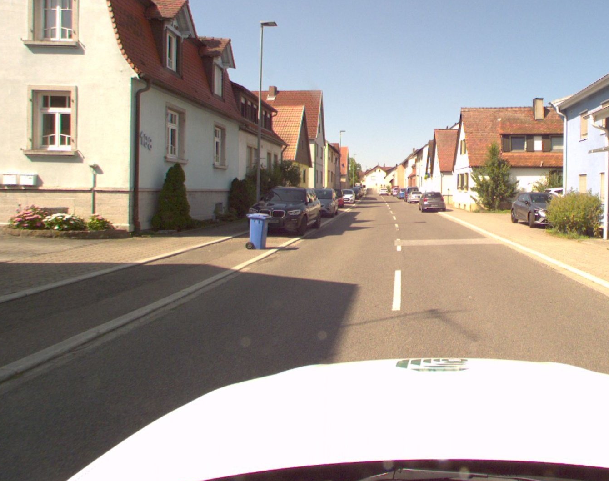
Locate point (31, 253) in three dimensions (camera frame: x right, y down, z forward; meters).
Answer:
(-5.51, 0.18, 11.48)

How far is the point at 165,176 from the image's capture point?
15733 mm

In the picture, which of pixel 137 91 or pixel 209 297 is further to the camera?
pixel 137 91

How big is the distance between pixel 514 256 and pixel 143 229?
10885 millimetres

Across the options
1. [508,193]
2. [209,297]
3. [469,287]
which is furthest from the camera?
[508,193]

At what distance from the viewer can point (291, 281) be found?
8263 millimetres

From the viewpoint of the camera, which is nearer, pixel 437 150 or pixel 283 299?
pixel 283 299

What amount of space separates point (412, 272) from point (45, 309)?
214 inches

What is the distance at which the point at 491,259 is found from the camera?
929 centimetres

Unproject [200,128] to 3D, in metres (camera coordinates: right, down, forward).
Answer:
(-3.79, -4.38, 18.59)

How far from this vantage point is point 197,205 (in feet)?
61.3

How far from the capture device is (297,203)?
53.2ft

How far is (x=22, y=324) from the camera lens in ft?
20.0

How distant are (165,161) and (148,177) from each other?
102 centimetres

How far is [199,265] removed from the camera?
1008cm

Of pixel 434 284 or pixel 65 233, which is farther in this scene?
pixel 65 233

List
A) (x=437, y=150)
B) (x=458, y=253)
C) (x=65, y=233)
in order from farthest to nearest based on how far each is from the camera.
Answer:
(x=437, y=150)
(x=65, y=233)
(x=458, y=253)

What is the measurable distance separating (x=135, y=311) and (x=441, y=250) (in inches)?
285

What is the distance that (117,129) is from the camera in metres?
14.0

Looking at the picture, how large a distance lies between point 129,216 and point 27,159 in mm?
3173

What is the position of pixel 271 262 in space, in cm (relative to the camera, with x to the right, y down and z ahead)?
(-61, 46, 1058)

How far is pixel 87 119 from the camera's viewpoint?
46.7 feet

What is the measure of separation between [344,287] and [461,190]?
27.6 metres
